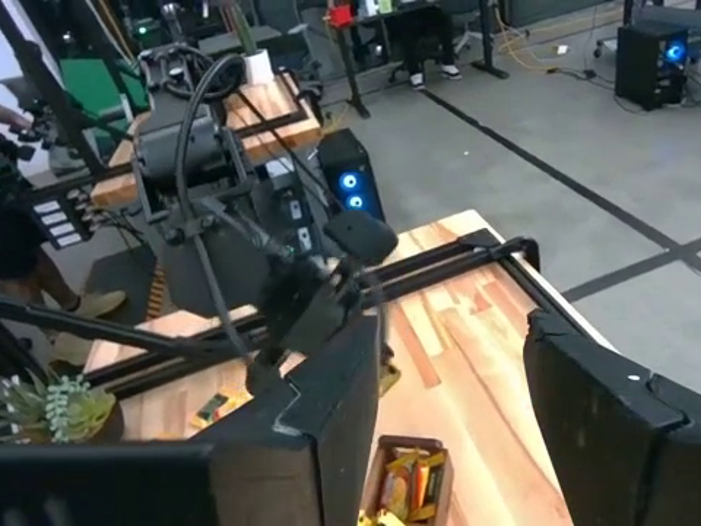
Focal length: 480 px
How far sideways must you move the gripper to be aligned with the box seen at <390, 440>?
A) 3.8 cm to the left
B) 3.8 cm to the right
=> A
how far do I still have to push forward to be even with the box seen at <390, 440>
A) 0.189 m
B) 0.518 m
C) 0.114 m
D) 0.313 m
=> D
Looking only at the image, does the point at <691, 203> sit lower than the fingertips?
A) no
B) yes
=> A
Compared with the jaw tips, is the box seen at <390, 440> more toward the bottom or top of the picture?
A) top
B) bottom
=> B
